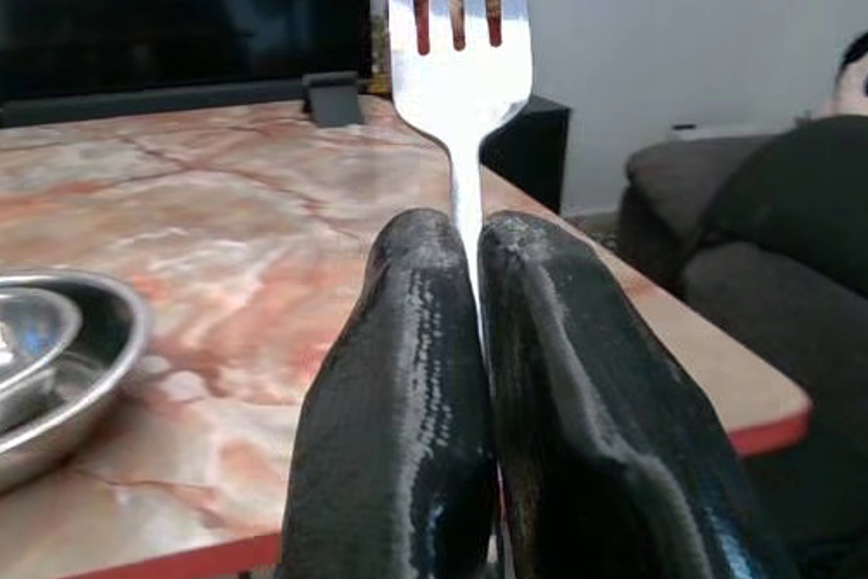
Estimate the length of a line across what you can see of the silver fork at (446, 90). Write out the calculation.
True size ≈ 2.3 cm
Edge pixels: (392, 93), (529, 86)
Size in pixels = √((529 − 392)² + (93 − 86)²) = 137 px
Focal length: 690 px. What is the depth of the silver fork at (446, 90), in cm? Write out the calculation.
Distance = focal length × true size / size in pixels = 690 × 2.3 / 137 = 11.6 cm
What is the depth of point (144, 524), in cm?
28.5
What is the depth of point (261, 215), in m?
0.609
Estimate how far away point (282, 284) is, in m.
0.478
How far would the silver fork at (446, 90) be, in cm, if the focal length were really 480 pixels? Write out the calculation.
Distance = focal length × true size / size in pixels = 480 × 2.3 / 137 = 8.1 cm
